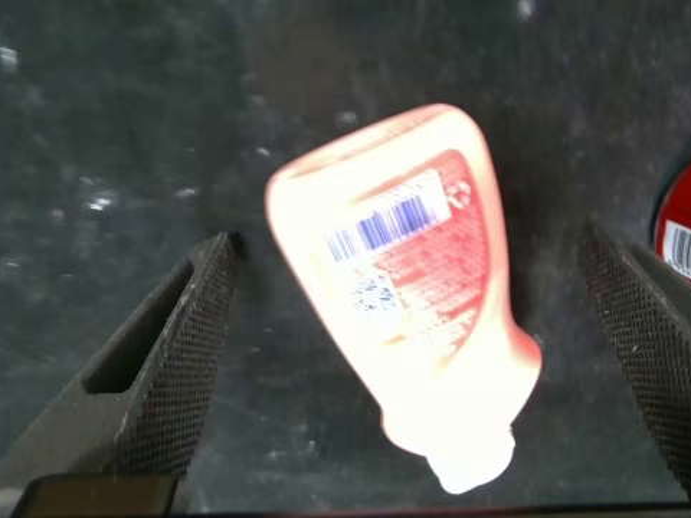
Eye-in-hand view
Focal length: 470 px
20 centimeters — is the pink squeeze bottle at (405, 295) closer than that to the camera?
yes
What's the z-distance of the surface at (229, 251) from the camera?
approx. 12.4 centimeters
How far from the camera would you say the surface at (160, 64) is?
approx. 11.0 centimeters
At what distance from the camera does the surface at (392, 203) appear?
approx. 10.5 centimeters
